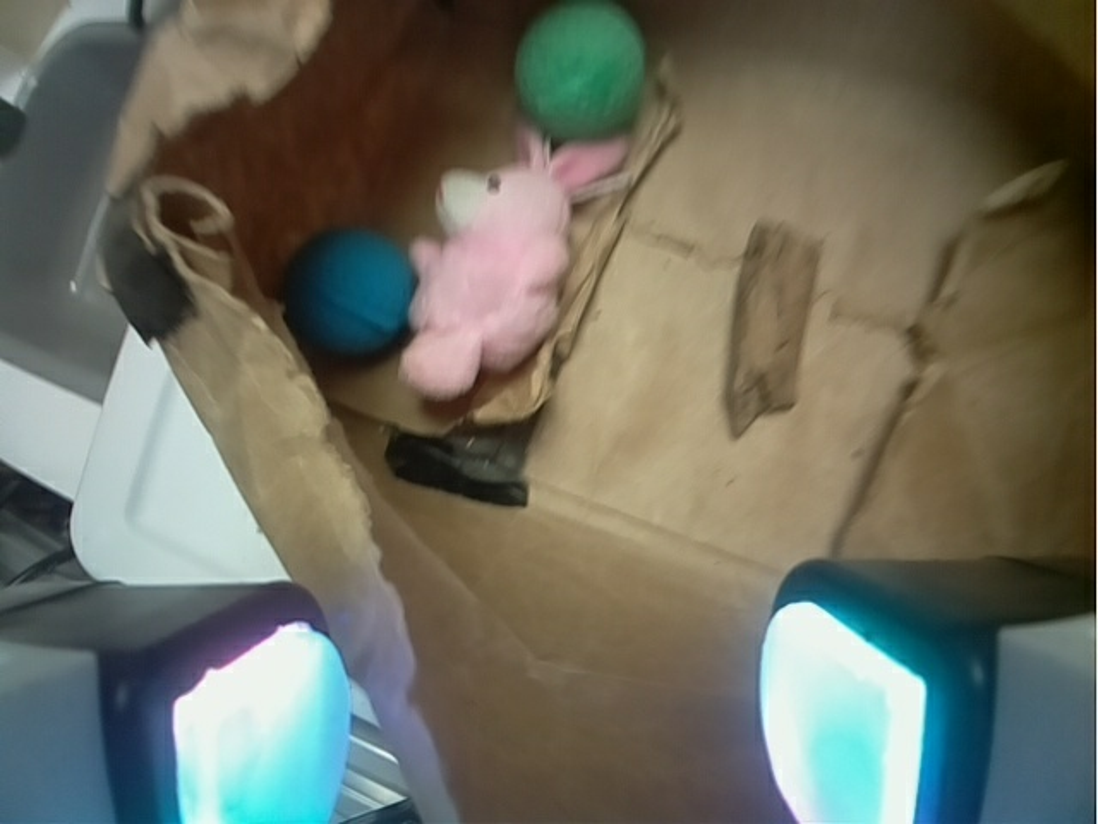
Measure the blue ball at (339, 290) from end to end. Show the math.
Real size ≈ 3.8 cm
Opposite edges: (283, 280), (410, 303)
Size in the image = √((410 - 283)² + (303 - 280)²) = 129 px
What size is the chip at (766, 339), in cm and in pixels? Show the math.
Real size ≈ 6.1 cm
Opposite edges: (752, 422), (785, 228)
Size in the image = √((785 - 752)² + (422 - 228)²) = 197 px
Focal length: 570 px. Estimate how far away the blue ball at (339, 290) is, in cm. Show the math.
Distance from the camera = focal length × real size / size in the image = 570 × 3.8 / 129 = 16.8 cm
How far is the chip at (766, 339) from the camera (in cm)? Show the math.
Distance from the camera = focal length × real size / size in the image = 570 × 6.1 / 197 = 17.6 cm
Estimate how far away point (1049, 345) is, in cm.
15.9
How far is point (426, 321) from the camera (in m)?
0.165
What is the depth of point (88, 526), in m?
0.211
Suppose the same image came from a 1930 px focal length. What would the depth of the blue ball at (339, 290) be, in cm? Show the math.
Distance from the camera = focal length × real size / size in the image = 1930 × 3.8 / 129 = 56.9 cm
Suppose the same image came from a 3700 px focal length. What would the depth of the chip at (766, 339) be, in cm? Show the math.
Distance from the camera = focal length × real size / size in the image = 3700 × 6.1 / 197 = 114.6 cm
